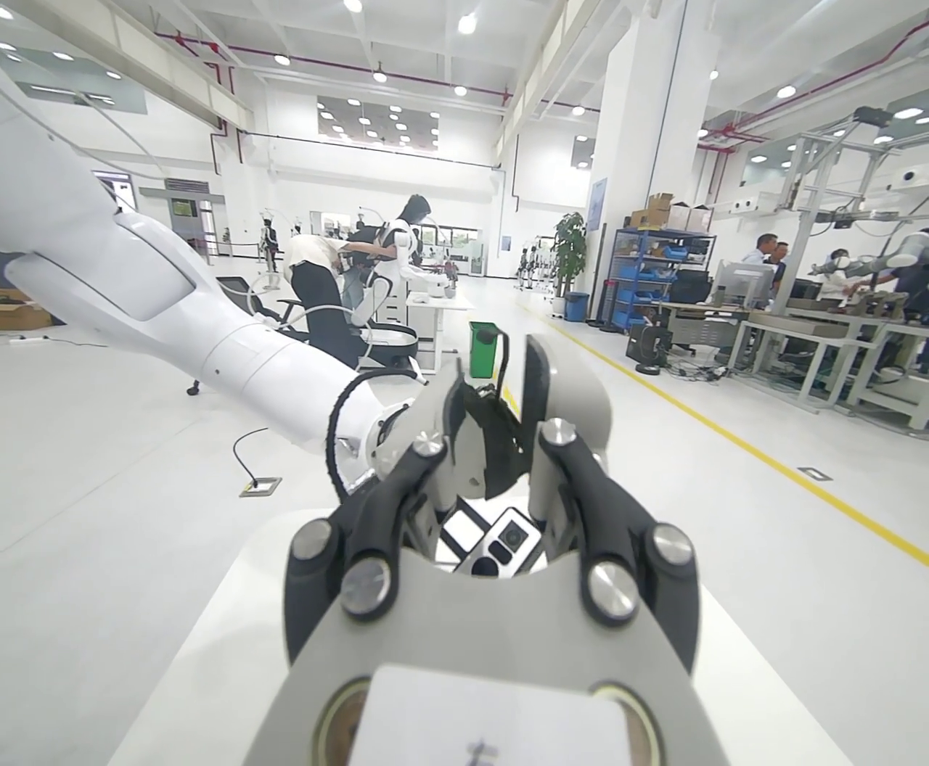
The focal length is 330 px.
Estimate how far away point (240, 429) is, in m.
1.827
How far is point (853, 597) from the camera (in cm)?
119.6
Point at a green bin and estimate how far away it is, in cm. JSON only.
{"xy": [482, 352], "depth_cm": 281.1}
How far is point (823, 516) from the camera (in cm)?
159.6
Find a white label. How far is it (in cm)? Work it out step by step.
Location: (421, 717)
Endpoints: (362, 715), (623, 715)
Span in the image = 623 − 362 = 261 px
Actual span ≈ 3.4 cm
Depth = focal length × actual span ÷ span in the image = 330 × 3.4 ÷ 261 = 4.3 cm
